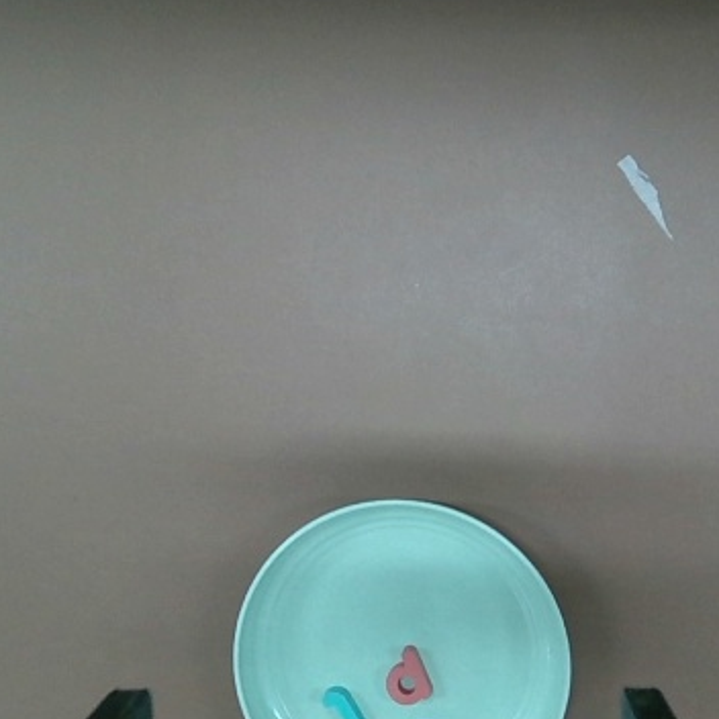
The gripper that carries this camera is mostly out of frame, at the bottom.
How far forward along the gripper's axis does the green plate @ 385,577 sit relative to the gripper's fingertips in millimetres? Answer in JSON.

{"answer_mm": 309}

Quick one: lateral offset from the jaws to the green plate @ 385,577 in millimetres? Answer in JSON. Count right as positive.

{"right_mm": -23}

